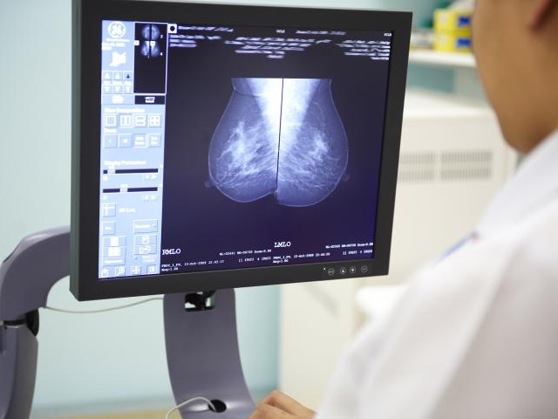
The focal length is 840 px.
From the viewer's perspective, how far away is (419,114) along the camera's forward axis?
2.05 m

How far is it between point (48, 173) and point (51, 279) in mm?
1408

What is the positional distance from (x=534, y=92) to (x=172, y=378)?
0.64m

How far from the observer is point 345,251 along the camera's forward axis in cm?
106

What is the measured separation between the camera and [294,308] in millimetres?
2446

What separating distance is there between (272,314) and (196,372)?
1553 millimetres

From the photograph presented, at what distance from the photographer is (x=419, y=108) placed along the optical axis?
7.07 feet

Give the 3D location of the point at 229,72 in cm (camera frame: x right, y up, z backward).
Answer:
(-6, 15, -94)

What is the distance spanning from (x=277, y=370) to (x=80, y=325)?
2.11 ft

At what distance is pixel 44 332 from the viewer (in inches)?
94.7

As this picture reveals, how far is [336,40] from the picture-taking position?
3.22ft

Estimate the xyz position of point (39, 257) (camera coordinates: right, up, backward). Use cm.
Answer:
(-28, -6, -100)

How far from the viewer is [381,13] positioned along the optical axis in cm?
99

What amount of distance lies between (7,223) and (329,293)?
36.2 inches

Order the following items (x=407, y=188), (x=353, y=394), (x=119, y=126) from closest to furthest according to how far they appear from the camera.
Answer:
(x=353, y=394) < (x=119, y=126) < (x=407, y=188)

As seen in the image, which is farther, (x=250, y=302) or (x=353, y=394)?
(x=250, y=302)

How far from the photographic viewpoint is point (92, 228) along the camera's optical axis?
0.92m

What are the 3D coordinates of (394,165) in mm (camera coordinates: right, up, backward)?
(144, 55, -1049)

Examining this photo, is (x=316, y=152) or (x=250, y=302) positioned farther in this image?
(x=250, y=302)

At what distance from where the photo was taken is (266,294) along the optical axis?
2.59 meters

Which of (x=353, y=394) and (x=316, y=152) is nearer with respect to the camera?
(x=353, y=394)

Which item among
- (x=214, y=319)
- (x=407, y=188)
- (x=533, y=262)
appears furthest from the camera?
(x=407, y=188)

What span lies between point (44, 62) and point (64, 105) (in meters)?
0.13
